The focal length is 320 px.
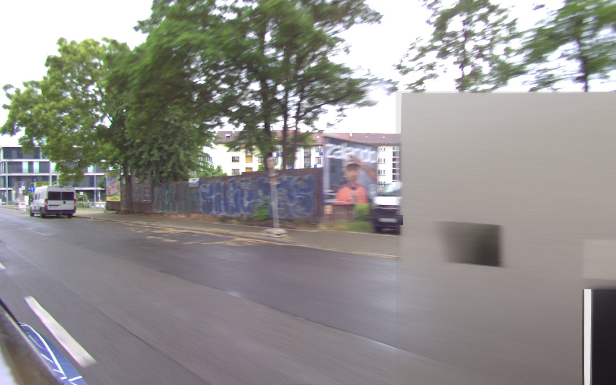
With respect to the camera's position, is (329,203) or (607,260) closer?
(607,260)

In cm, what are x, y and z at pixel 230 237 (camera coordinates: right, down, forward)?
(-272, 167, 1195)

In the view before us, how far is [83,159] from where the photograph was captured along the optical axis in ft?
90.1

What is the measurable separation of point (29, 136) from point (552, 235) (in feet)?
87.7

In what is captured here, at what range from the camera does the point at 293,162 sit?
1629cm

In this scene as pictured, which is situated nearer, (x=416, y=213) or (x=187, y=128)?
(x=416, y=213)

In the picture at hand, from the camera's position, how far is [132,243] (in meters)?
11.5

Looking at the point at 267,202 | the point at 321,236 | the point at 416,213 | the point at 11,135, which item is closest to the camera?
the point at 416,213

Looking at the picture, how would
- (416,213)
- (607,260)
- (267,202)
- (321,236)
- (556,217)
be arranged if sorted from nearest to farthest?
(607,260) < (556,217) < (416,213) < (321,236) < (267,202)

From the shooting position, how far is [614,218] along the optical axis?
743 cm

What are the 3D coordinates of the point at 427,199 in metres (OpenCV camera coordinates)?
(4.30, 0.26, 11.06)

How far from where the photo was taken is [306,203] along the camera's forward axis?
12.8 meters

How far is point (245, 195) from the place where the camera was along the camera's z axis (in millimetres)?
15409

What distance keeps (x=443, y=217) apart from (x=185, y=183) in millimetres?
16260

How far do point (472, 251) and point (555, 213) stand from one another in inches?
145

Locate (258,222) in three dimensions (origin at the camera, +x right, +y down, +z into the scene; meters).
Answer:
(-2.00, 1.35, 14.27)

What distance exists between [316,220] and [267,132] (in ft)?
15.8

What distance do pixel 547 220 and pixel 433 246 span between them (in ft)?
12.2

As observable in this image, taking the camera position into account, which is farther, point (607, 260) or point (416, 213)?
point (416, 213)

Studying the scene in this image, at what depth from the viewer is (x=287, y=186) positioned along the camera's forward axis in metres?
13.4

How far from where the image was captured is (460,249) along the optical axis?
815 centimetres

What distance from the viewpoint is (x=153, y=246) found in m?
10.7

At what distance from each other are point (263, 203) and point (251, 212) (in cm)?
89
